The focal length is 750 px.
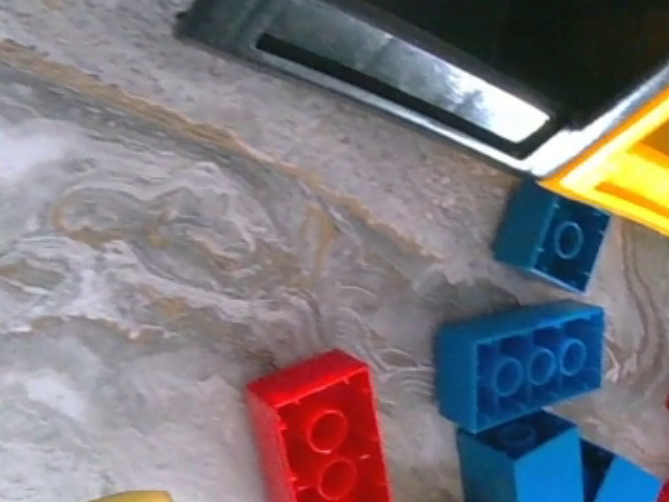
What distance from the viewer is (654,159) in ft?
0.771

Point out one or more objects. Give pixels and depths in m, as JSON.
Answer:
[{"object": "black bin", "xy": [378, 37], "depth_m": 0.182}]

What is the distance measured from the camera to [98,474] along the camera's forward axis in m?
0.208

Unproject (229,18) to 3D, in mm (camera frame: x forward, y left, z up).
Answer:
(167, 23, 51)

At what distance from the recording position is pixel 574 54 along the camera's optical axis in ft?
0.714

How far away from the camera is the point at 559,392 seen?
0.878 feet

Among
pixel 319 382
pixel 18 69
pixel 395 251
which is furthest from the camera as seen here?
pixel 395 251

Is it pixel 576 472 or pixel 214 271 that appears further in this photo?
pixel 576 472

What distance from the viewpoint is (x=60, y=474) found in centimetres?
20.4

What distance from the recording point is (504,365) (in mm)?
254

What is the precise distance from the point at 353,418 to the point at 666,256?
179 millimetres

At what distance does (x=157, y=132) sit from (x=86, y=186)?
0.022 meters

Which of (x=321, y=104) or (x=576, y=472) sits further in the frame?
(x=576, y=472)

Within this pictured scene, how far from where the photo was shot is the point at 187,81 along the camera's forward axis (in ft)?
0.666

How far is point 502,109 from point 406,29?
41 millimetres

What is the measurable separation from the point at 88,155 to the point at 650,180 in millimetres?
175

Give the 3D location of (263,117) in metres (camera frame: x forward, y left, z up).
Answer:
(0.216, 0.019, 0.038)

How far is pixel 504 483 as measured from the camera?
25.4cm
